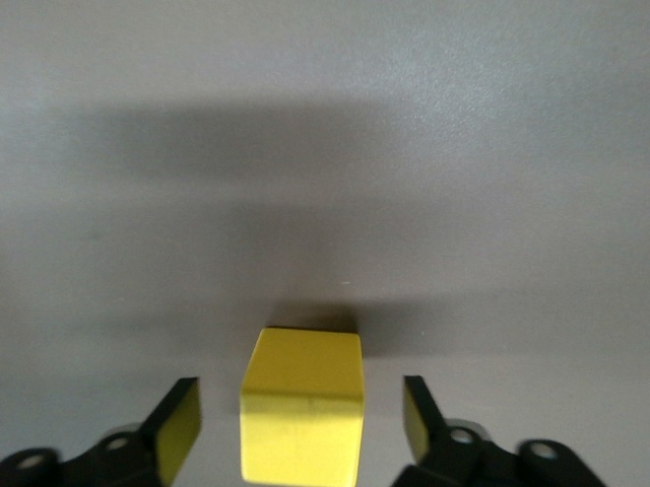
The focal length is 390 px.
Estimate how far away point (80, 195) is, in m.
0.177
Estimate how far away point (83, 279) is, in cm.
19.0
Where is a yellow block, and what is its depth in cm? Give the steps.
Location: (301, 400)
Endpoints: (239, 404), (363, 411)
Size in pixels = sqrt((363 - 239)^2 + (411 - 404)^2) = 124 px
True size: about 4.6 cm
Depth = focal length * true size / size in pixels = 390 * 4.6 / 124 = 14.5 cm
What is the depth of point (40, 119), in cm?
16.7
